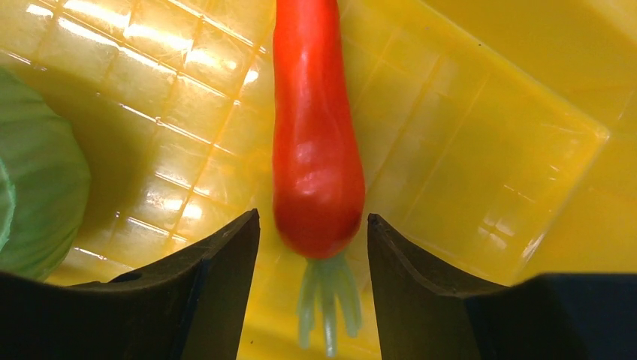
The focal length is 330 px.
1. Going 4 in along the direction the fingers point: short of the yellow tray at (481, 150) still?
no
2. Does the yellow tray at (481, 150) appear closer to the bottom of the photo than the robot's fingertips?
No.
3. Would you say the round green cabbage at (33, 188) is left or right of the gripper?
In the photo, the round green cabbage at (33, 188) is found to the left of the gripper.
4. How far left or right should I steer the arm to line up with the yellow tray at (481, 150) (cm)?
The arm's lateral step to align the jaws with the yellow tray at (481, 150) is 9.3 cm right.
